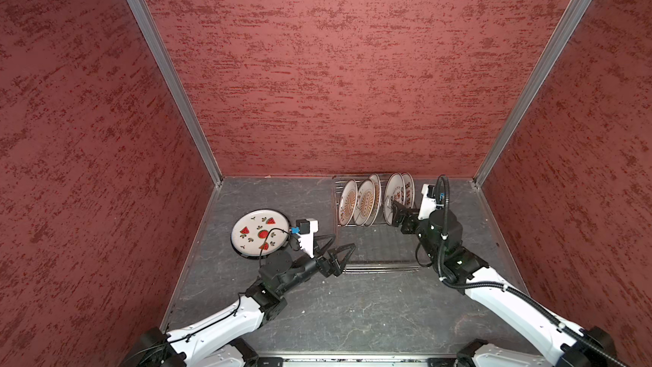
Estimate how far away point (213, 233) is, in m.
1.060
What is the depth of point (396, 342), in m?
0.808
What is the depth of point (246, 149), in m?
1.160
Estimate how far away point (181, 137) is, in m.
1.000
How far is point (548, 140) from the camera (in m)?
0.887
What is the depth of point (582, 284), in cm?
75.5
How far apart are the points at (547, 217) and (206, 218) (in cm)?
126.2
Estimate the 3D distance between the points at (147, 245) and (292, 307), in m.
0.478
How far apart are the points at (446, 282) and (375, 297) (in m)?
0.369
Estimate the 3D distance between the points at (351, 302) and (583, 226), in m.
0.695
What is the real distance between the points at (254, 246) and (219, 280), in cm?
15.9
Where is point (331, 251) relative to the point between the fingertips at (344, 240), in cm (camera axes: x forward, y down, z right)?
-9.4, 1.5, -3.3
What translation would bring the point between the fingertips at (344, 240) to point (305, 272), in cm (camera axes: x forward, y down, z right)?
-7.3, 6.8, -9.6
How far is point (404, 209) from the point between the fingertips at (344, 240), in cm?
17.6
